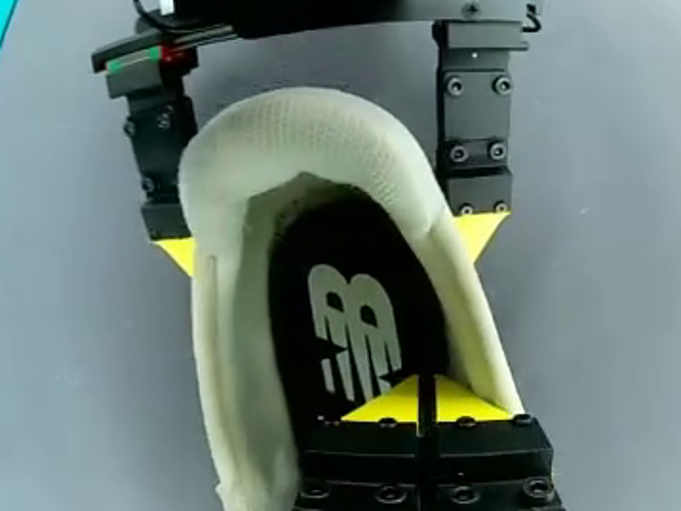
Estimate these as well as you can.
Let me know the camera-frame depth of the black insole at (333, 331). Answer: 0.131 m
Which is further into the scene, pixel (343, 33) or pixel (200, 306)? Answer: Pixel (343, 33)
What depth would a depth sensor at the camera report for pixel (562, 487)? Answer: 0.160 m
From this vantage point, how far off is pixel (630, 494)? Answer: 0.158 m
